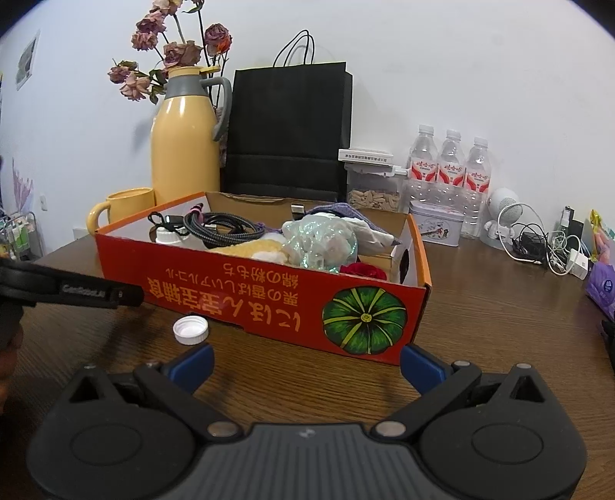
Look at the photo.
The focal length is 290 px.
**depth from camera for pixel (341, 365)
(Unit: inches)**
about 8.2in

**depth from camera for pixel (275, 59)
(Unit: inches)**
about 21.4in

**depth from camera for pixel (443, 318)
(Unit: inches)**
about 10.8in

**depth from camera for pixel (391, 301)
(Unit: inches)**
about 7.2in

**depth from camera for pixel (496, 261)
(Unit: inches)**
about 17.7in

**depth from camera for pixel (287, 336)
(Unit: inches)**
about 8.8in

